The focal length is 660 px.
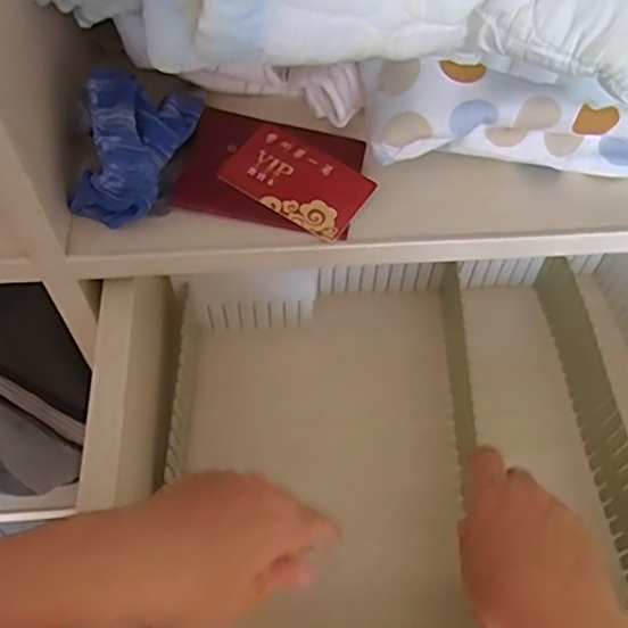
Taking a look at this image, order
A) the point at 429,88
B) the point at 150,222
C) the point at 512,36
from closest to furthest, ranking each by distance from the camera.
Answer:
the point at 512,36
the point at 429,88
the point at 150,222

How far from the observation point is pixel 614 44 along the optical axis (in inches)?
9.89

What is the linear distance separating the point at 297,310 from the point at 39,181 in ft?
0.858

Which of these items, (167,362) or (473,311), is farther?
(473,311)

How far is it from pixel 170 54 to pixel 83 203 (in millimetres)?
104

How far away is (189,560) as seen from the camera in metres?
0.275

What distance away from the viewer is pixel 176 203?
1.313 ft

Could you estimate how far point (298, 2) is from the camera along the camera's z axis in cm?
25.6

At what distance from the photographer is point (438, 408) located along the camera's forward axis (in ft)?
1.797

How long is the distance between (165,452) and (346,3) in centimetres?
30.5

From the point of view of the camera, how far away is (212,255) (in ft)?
1.264

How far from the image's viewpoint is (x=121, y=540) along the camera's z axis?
270 mm

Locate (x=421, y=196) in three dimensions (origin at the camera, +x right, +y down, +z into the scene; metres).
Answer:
(0.068, -0.074, 0.414)

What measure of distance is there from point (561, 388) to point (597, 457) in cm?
6.9

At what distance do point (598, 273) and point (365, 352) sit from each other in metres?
0.233

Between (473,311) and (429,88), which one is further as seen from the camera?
(473,311)

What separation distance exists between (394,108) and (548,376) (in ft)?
1.015

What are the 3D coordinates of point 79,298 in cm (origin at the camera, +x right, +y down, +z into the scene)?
(-14.5, -0.9, 40.7)

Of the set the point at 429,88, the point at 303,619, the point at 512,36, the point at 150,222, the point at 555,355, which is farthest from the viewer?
the point at 555,355

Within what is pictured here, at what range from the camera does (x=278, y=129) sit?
0.423 m

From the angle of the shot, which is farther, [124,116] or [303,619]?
[303,619]

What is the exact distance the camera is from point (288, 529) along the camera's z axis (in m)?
0.314

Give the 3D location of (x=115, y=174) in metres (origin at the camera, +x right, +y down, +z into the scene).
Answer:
(-0.110, -0.077, 0.363)
